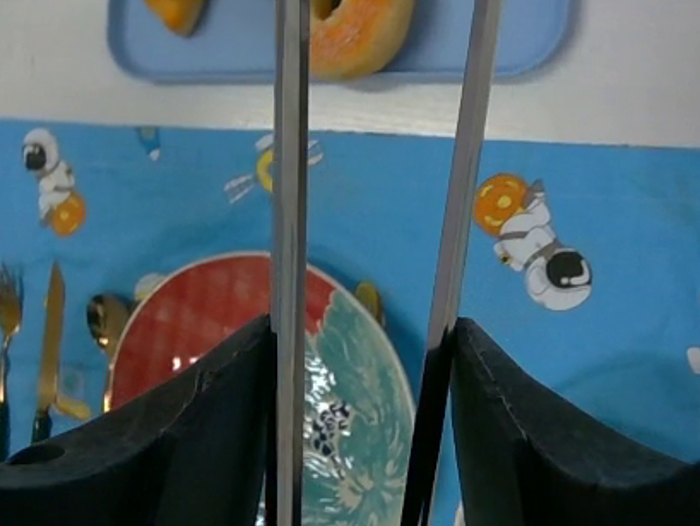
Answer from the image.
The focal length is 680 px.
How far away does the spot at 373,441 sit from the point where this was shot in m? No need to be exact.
0.40
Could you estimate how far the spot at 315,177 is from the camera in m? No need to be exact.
0.42
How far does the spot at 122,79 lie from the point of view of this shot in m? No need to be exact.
0.47
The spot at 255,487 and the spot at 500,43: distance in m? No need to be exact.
0.31
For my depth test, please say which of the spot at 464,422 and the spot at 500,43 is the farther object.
spot at 500,43
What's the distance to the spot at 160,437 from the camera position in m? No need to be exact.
0.08
